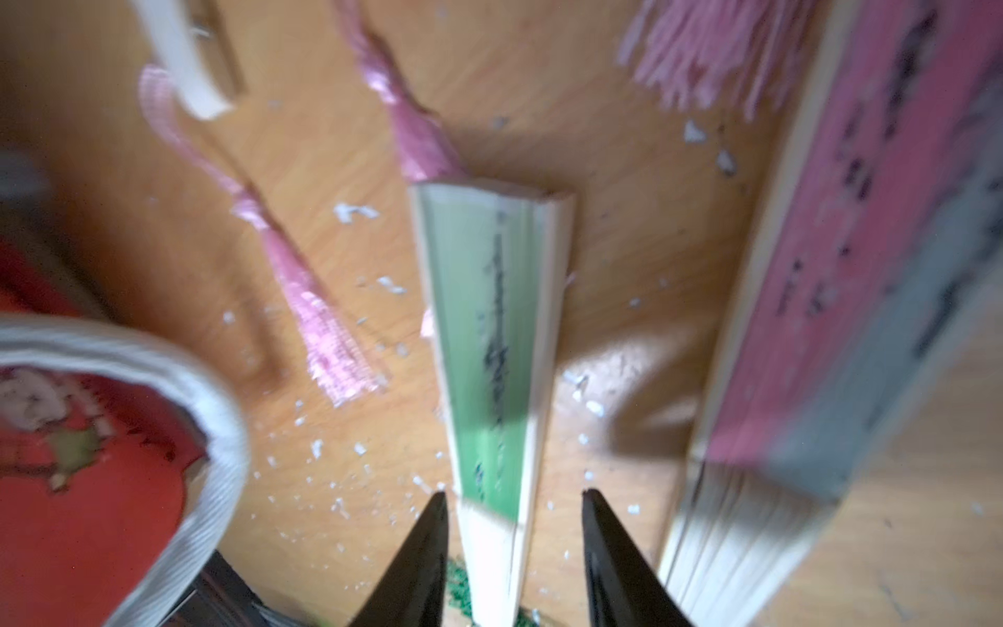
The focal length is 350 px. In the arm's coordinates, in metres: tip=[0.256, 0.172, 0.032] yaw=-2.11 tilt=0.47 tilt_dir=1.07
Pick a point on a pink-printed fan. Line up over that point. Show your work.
Pink-printed fan: pixel (846, 271)
Spot straight below the gripper: (532, 460)
Gap right in the image: about 0.053 m
Gap up in the image: about 0.067 m
Image right, in the arm's axes = (cos(yaw), sin(yaw)) = (cos(-2.11), sin(-2.11)) = (-0.513, -0.858)
Image up, in the arm's axes = (-sin(yaw), cos(yaw)) = (0.858, -0.513)
Move = gap right * image right + gap up * image up = 0.053 * (-0.513, -0.858) + 0.067 * (0.858, -0.513) = (0.030, -0.080) m
Target = tip + move = (0.256, 0.172) + (0.030, -0.080) = (0.286, 0.092) m
Length of the move = sqrt(0.030^2 + (-0.080)^2) = 0.085 m
Already lined up (within 0.02 m)? 0.085 >= 0.02, so no
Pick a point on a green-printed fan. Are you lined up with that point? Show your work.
Green-printed fan: pixel (487, 324)
Spot straight below the gripper: (532, 460)
Gap right in the image: about -0.013 m
Gap up in the image: about 0.043 m
Image right, in the arm's axes = (cos(yaw), sin(yaw)) = (cos(-2.11), sin(-2.11)) = (-0.513, -0.858)
Image up, in the arm's axes = (-sin(yaw), cos(yaw)) = (0.858, -0.513)
Move = gap right * image right + gap up * image up = -0.013 * (-0.513, -0.858) + 0.043 * (0.858, -0.513) = (0.044, -0.011) m
Target = tip + move = (0.256, 0.172) + (0.044, -0.011) = (0.300, 0.161) m
Length of the move = sqrt(0.044^2 + (-0.011)^2) = 0.045 m
Lined up (within 0.02 m)? 0.045 >= 0.02, so no
